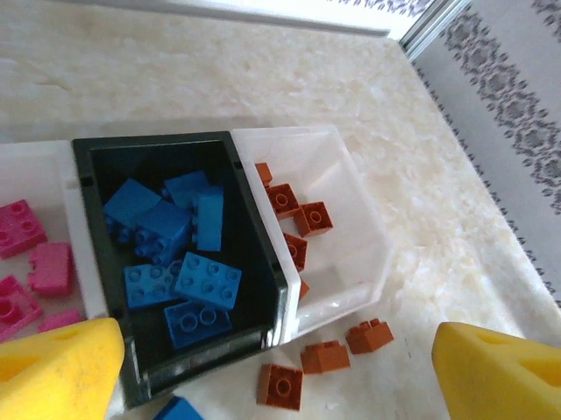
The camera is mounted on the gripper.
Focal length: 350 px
To stop the blue brick at pixel (194, 321) from being pushed sideways into the orange-brown lego at pixel (279, 387), which side of the blue brick at pixel (194, 321) should a stopper go on, left or right, as the camera sees it? right
If you ran np.fliplr on the photo, which side would the blue brick at pixel (194, 321) appear on, right or left? right
Would it be a mistake to describe the pink brick at pixel (51, 277) as being to the left of the blue lego at pixel (207, 280) in this photo? no
If you trim the photo inward from its right edge, which gets cut off first, the pink brick at pixel (51, 277) or the blue lego at pixel (207, 280)? the blue lego
